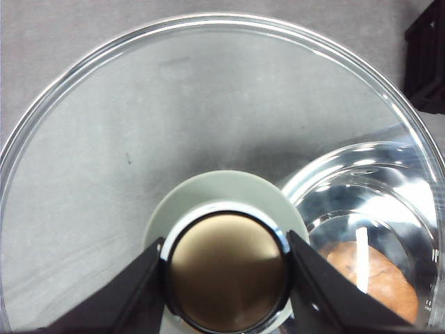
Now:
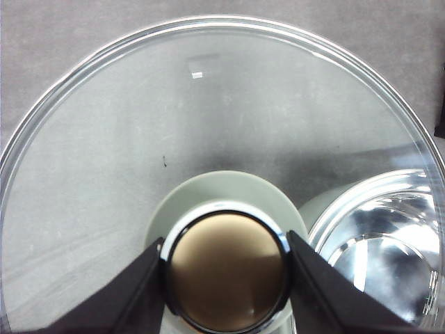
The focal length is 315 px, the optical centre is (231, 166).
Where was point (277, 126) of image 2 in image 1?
[240, 113]
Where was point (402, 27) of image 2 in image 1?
[359, 0]
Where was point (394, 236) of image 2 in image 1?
[360, 211]
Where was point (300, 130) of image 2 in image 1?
[263, 115]
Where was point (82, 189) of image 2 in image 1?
[46, 197]
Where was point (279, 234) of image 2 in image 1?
moved
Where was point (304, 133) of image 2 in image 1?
[269, 118]
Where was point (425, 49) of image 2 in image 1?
[384, 20]
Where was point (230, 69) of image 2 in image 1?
[188, 59]
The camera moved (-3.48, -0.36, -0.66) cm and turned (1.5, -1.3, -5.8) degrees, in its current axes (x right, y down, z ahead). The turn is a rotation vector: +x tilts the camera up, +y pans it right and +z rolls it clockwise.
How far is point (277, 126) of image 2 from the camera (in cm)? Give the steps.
Same point in image 1: (240, 113)
Lens distortion: small
Corrected for the turn = (240, 113) rotated by (-1.5, 1.3, 5.8) degrees = (252, 123)
Parallax in x = 252 - 277 = -25 px
Pixels from centre = 252 - 231 = 21 px
Depth = (focal length × move right - pixels from centre × move ahead) / parallax = (315 × (-3.48) - 21 × (-0.66)) / (-25) = (-1096.2 - (-13.86)) / (-25) = -1082.34 / (-25) = 43.3 cm
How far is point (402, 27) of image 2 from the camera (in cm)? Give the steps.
Same point in image 1: (359, 0)
Lens distortion: small
Corrected for the turn = (359, 0) rotated by (-1.5, 1.3, 5.8) degrees = (381, 23)
Parallax in x = 381 - 402 = -21 px
Pixels from centre = 381 - 231 = 150 px
Depth = (focal length × move right - pixels from centre × move ahead) / parallax = (315 × (-3.48) - 150 × (-0.66)) / (-21) = (-1096.2 - (-99)) / (-21) = -997.2 / (-21) = 47.5 cm
